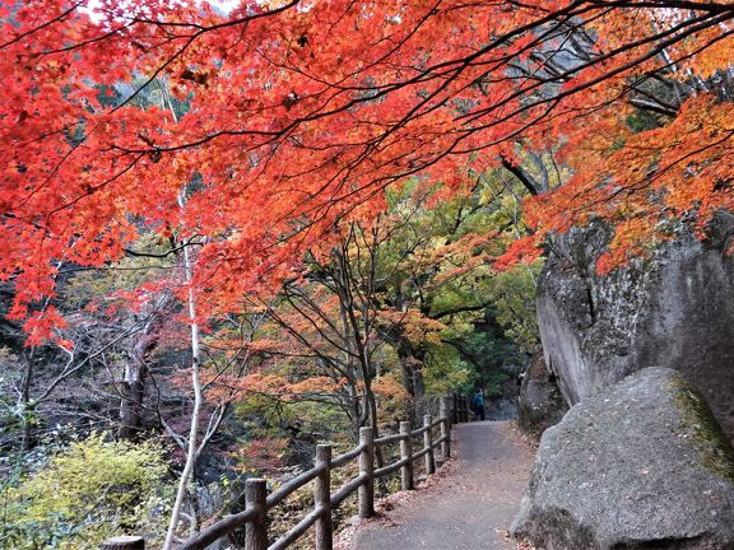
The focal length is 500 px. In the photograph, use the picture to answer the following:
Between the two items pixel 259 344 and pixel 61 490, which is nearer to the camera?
pixel 61 490

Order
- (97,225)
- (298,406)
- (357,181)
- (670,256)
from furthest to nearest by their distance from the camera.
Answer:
(298,406) > (670,256) > (357,181) > (97,225)

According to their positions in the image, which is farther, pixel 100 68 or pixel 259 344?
pixel 259 344

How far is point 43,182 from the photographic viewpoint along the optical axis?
3080mm

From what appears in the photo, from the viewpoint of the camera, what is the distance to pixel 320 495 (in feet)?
16.2

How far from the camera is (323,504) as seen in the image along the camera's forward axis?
488 cm

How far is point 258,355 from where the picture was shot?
1052cm

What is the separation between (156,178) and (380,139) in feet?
5.39

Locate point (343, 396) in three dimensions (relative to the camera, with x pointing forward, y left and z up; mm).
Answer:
(8683, 411, -2120)

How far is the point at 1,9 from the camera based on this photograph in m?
2.52

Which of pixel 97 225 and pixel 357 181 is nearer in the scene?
pixel 97 225

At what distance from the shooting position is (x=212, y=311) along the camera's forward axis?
23.3ft

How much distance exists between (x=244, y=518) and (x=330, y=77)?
3.04 metres

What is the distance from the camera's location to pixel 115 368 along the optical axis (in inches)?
441

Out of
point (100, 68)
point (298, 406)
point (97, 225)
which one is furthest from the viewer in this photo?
point (298, 406)

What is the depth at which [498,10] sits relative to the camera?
408 cm

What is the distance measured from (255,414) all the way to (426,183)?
793 cm

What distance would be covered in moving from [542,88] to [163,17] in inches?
275

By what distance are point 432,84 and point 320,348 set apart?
21.9 ft

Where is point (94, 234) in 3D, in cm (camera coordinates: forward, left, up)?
(362, 197, 29)

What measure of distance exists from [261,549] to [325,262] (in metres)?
5.02

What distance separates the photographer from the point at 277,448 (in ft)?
38.6

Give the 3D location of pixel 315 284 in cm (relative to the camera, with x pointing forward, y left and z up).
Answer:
(1160, 120, -22)
